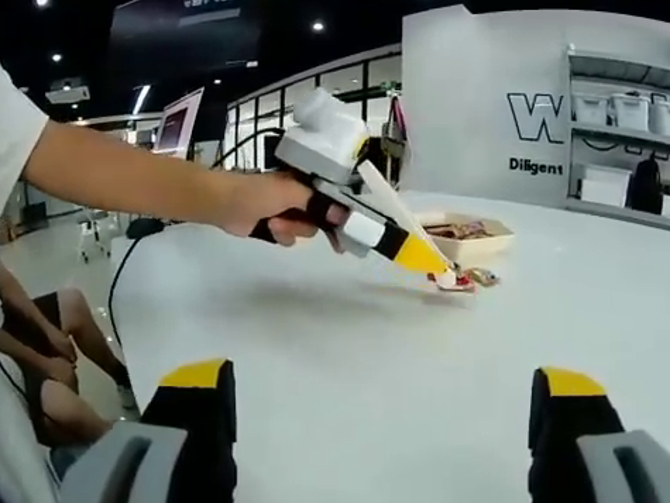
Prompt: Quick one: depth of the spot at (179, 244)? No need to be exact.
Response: Approximately 50 centimeters.

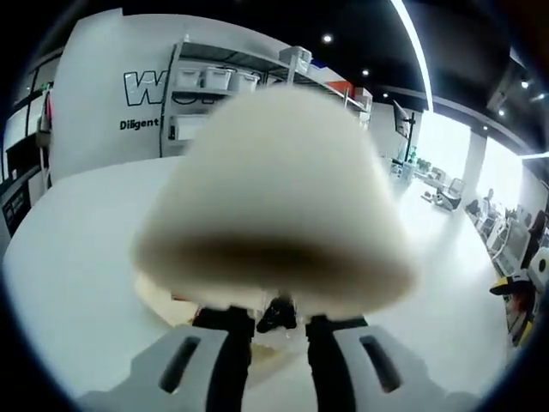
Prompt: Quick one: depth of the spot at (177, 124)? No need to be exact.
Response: Approximately 151 centimeters.

